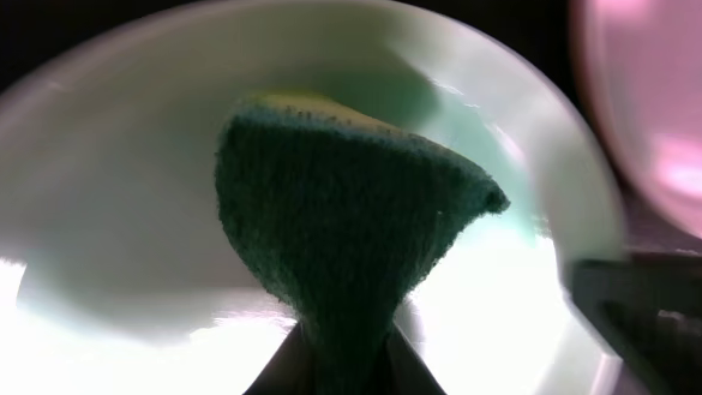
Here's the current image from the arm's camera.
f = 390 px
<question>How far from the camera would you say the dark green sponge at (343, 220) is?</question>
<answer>I'd estimate 3.0 in.</answer>
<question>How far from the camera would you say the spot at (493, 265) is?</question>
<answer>I'd estimate 5.0 in.</answer>
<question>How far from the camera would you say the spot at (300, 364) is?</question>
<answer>I'd estimate 2.6 in.</answer>
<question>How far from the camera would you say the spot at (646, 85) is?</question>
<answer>I'd estimate 5.1 in.</answer>
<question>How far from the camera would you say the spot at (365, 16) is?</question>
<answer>I'd estimate 3.5 in.</answer>
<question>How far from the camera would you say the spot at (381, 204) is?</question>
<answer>I'd estimate 3.0 in.</answer>
